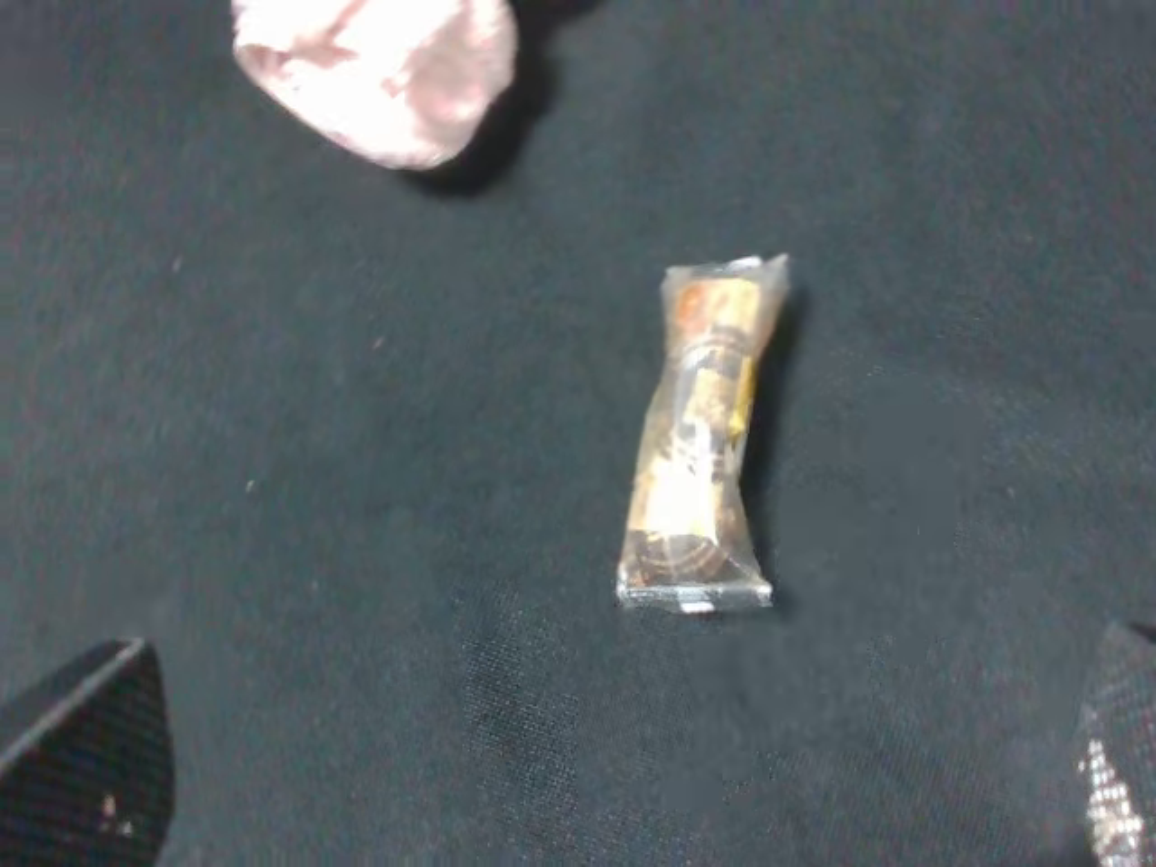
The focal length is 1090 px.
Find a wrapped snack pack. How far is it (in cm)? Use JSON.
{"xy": [703, 436], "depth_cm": 38.4}
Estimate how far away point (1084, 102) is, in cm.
44.7
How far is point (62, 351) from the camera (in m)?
0.44
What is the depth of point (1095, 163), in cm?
43.9
